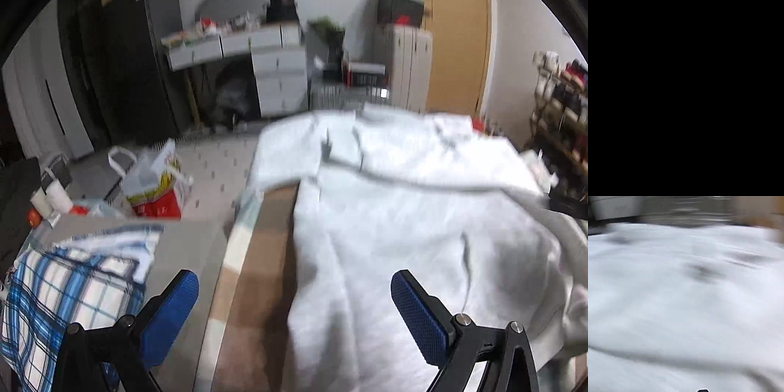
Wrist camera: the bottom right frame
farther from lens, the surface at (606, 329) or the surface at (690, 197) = the surface at (690, 197)
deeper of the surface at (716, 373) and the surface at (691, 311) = the surface at (691, 311)
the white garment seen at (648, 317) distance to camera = 0.22 m
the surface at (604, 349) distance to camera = 0.20 m
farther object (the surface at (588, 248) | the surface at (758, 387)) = the surface at (588, 248)
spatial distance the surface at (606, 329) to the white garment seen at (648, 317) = 0.05 m
